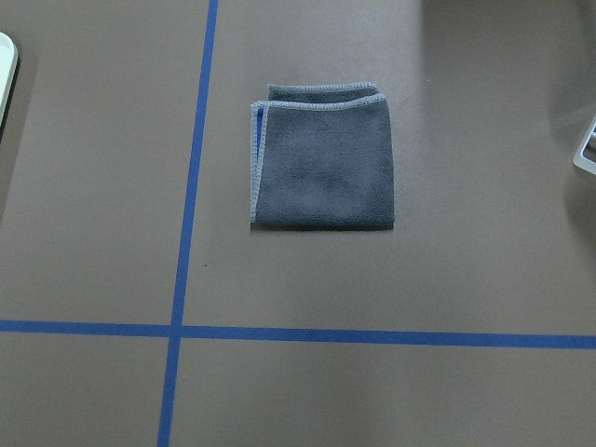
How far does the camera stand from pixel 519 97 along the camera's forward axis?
39.2 centimetres

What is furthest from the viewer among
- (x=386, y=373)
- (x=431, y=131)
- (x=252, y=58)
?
(x=252, y=58)

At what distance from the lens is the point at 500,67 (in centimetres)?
40.2

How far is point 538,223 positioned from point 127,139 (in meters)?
0.38

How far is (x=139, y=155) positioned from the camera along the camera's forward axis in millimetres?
416

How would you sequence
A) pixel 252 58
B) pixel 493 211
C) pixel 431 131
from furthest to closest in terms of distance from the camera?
1. pixel 252 58
2. pixel 431 131
3. pixel 493 211

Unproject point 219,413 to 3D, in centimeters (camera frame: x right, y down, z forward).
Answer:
(-6.4, 15.4, 34.6)

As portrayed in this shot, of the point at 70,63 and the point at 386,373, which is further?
the point at 70,63

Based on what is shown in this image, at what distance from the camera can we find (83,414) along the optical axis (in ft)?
1.17

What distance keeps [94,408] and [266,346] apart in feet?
0.50

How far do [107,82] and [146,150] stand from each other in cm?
9.3

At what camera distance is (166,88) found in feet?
1.42

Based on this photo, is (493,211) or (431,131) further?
(431,131)

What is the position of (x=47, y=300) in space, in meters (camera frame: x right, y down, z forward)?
(-0.225, 0.070, 0.386)

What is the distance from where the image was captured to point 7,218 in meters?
0.41

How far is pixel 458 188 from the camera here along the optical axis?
0.38 metres

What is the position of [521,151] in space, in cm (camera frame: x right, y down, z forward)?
(19.6, -6.2, 37.8)

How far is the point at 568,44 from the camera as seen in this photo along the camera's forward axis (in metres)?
0.40

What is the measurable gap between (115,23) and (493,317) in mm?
470

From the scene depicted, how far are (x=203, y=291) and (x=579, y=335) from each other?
1.003 feet

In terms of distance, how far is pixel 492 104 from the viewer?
39.3 cm

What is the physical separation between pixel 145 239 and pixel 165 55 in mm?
195
